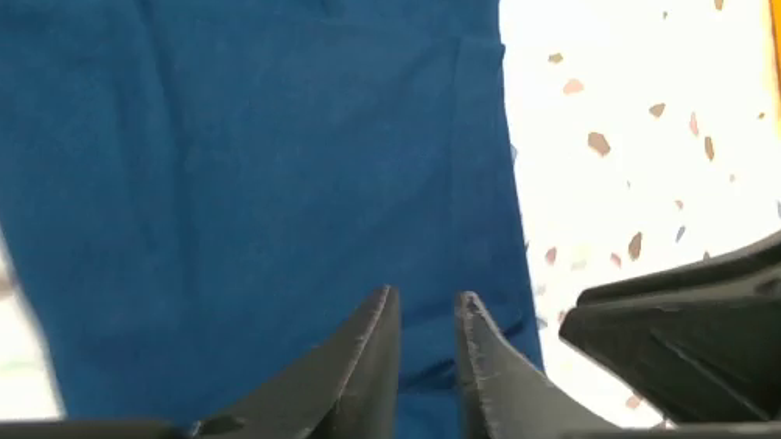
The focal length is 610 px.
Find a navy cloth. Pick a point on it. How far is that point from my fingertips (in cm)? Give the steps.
Where the fingertips would meet: at (424, 301), depth ≈ 14.8 cm
Navy cloth: at (235, 125), depth ≈ 24.7 cm
Forward = object depth - fingertip depth = 24.7 - 14.8 = 9.9 cm
Right of the fingertips ≈ -8.3 cm
Down from the fingertips ≈ -5.5 cm
Total distance = √(forward² + right² + down²) = √(9.9² + (-8.3)² + (-5.5)²) = 14.0 cm
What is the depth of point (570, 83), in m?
0.359
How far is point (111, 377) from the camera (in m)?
0.219
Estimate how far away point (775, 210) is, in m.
0.478
